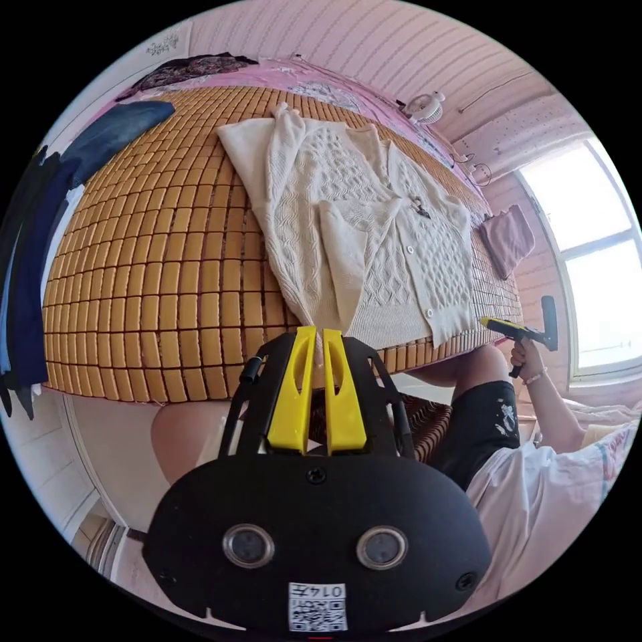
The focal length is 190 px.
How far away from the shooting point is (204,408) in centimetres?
15.5

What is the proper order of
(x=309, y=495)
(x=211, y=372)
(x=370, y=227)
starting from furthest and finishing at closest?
(x=370, y=227)
(x=211, y=372)
(x=309, y=495)

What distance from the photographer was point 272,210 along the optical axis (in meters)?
0.188

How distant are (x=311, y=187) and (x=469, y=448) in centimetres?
49.9

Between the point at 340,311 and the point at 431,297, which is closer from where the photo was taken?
the point at 340,311

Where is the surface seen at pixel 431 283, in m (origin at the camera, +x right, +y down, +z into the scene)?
(0.189, -0.077, 0.292)

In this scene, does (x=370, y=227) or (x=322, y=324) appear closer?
(x=322, y=324)

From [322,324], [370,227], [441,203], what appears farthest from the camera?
[441,203]

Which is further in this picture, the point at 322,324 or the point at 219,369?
the point at 322,324

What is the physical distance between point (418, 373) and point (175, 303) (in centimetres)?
65.0

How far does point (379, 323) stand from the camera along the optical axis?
239 mm

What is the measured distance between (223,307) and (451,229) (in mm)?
534

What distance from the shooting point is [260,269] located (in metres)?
0.193

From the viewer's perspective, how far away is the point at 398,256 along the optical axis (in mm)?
270

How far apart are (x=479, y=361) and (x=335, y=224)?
475 millimetres

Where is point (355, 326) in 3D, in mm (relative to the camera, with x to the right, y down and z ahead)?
(39, -2, 223)

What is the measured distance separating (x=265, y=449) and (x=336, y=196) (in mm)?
301

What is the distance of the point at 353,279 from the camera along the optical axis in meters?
0.224

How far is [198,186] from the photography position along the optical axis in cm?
16.9

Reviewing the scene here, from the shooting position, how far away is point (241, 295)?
18.3 cm

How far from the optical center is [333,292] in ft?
0.714

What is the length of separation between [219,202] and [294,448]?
25.9cm

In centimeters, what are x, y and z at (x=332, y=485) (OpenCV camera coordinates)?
(0.3, 4.5, 4.3)
